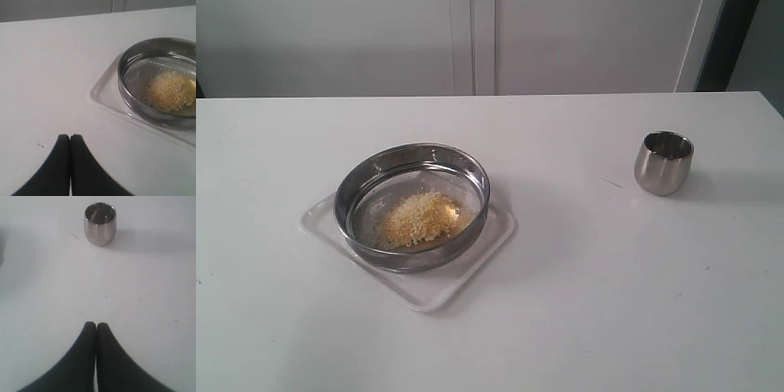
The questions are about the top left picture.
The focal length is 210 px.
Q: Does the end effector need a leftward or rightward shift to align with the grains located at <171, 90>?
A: Right
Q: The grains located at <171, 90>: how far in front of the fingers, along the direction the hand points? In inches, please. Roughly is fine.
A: 11 in
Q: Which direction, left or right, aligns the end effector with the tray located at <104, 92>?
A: Right
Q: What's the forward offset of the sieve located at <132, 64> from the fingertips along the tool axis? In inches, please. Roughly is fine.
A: 15 in
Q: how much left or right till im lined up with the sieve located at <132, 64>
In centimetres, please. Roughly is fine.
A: 15 cm to the right
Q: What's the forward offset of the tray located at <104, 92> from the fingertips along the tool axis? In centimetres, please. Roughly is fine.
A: 32 cm
